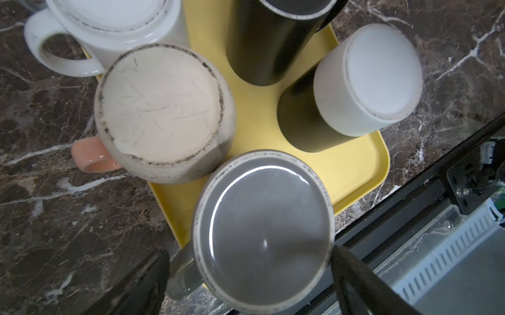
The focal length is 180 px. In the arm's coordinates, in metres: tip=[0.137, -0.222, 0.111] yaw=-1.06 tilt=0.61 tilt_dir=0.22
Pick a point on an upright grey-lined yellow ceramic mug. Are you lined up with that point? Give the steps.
Upright grey-lined yellow ceramic mug: pixel (262, 213)
Going straight down, the gripper lands at: (248, 259)
Offset right in the picture ~ 0.005 m
Offset up in the picture ~ 0.023 m
Picture right, in the arm's axes = (cos(yaw), sin(yaw)) = (cos(-1.06), sin(-1.06)) = (0.489, -0.872)
Picture up, in the arm's axes = (-sin(yaw), cos(yaw)) = (0.872, 0.489)
Move = offset right * picture right + offset up * picture up = 0.005 * (0.489, -0.872) + 0.023 * (0.872, 0.489) = (0.023, 0.007) m
New position = tip + move = (0.137, -0.222) + (0.023, 0.007) = (0.160, -0.215) m
Length of the move = sqrt(0.023**2 + 0.007**2) = 0.024 m
Lined up (within 0.02 m)? 0.024 >= 0.02, so no
